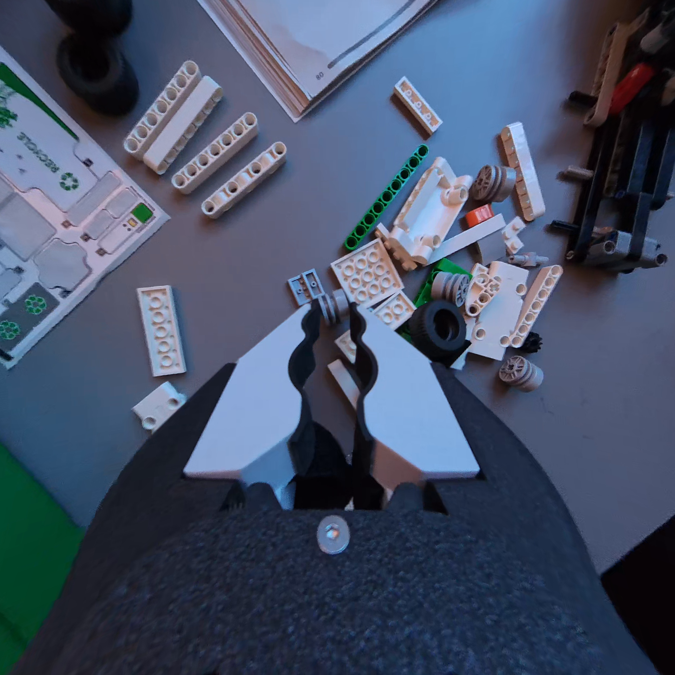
<question>Could you tell me how far apart pixel [4, 50] and the small grey plate at [306, 287] really are? Measure in cm. Round it. Return JSON.</question>
<answer>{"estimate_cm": 18}</answer>
<question>For this image, determine the depth of the white plate at [160, 328]. Measure in cm. Round it. Return JSON.</question>
<answer>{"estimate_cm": 16}</answer>
<question>How far away does the small grey plate at [306, 287] sit from the point where this was shot? Measure in cm. Round it. Return JSON.</question>
<answer>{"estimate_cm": 16}</answer>
